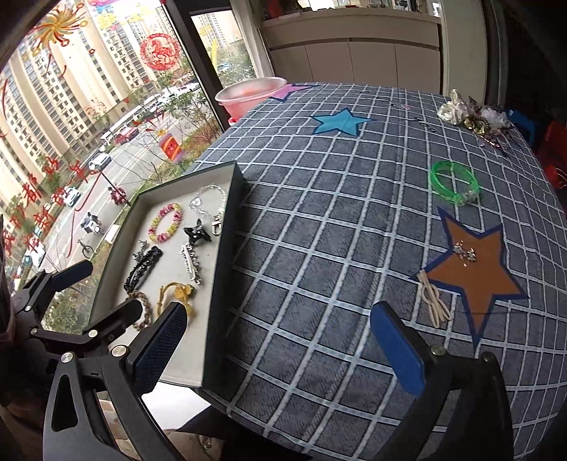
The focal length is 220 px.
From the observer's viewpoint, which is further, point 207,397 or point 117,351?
point 207,397

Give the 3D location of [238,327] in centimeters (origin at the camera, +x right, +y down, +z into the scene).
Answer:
(-3.7, 8.0, 19.4)

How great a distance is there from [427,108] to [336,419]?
0.571 metres

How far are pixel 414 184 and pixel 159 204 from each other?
40.4 centimetres

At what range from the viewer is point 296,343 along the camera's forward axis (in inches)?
6.81

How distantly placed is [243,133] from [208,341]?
40.6 centimetres

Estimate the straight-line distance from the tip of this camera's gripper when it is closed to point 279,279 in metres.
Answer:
0.082

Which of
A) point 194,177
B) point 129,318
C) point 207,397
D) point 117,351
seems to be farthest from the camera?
point 194,177

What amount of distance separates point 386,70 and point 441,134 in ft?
3.649

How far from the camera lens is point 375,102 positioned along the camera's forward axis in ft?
1.259

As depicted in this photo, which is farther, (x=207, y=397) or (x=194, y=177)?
(x=194, y=177)

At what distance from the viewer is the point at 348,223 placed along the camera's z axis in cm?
22.6

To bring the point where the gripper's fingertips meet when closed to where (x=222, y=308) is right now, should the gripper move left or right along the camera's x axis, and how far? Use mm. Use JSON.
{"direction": "left", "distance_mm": 54}

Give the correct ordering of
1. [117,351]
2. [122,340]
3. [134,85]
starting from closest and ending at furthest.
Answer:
1. [117,351]
2. [122,340]
3. [134,85]

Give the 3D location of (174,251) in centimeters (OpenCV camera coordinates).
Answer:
(-13.7, 1.3, 26.6)

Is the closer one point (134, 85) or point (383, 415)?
point (383, 415)

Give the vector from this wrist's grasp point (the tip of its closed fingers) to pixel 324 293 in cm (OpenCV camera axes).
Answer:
(4.1, 1.0, 6.3)

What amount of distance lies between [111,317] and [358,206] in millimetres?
254

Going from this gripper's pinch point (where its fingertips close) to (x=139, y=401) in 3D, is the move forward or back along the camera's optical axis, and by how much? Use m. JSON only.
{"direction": "back", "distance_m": 0.086}

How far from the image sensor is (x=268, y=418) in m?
0.138

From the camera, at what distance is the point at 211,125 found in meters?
1.147

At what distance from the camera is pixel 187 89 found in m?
0.909

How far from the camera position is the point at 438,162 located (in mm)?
225

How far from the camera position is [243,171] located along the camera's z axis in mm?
332

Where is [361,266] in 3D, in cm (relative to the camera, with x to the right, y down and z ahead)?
(8.0, 2.3, 19.6)

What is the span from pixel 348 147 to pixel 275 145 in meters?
0.126

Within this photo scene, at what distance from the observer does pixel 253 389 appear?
15.8 cm
